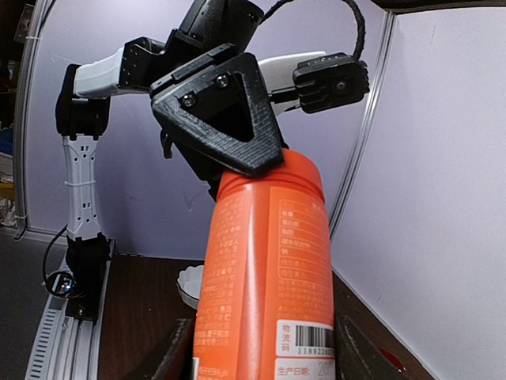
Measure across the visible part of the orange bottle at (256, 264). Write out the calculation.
Actual size ~ 4.5 cm
Endpoints: (205, 264), (330, 264)
Apparent size = 330 - 205 = 125 px
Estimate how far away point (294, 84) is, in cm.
18.2
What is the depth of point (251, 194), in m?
0.098
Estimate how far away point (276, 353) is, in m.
0.065
